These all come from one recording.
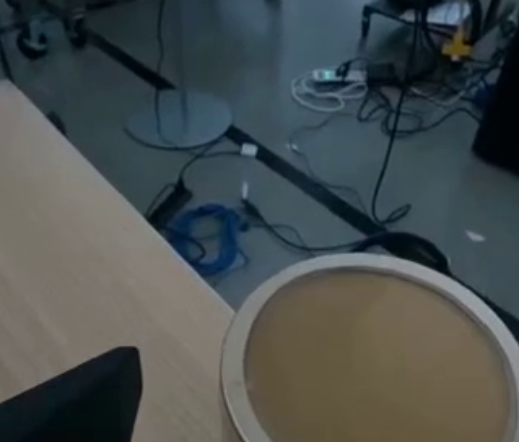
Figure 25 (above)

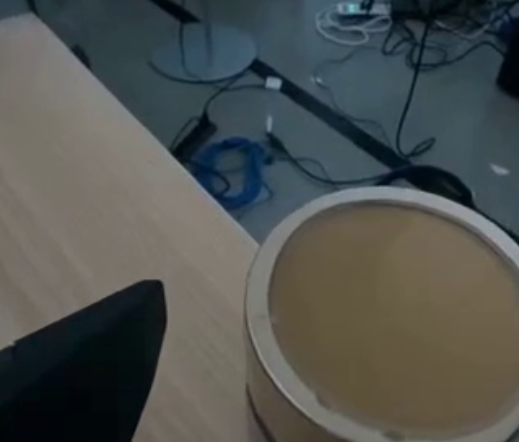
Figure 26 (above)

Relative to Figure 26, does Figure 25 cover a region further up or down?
Up
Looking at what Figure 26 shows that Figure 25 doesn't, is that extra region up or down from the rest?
Down
